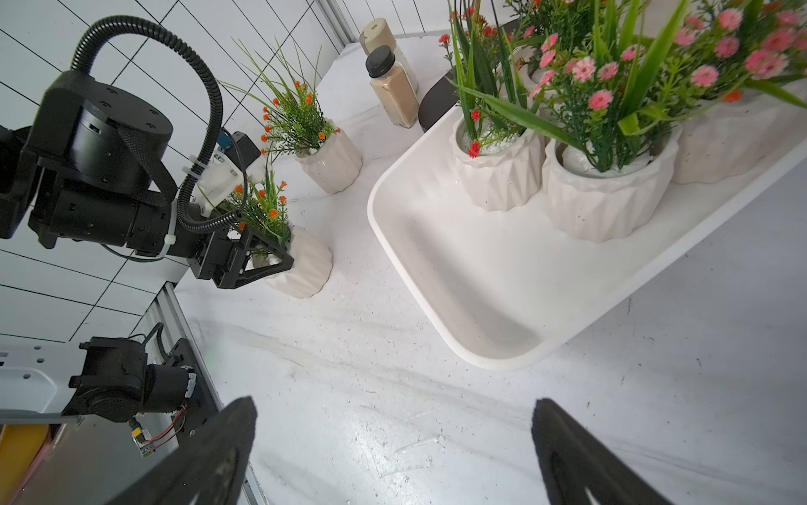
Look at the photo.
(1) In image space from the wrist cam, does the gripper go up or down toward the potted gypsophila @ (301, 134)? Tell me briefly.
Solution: Up.
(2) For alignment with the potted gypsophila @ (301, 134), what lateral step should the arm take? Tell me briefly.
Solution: Around 13.5 cm left.
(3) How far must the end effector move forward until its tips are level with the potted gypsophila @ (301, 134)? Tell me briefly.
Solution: Something like 36.8 cm.
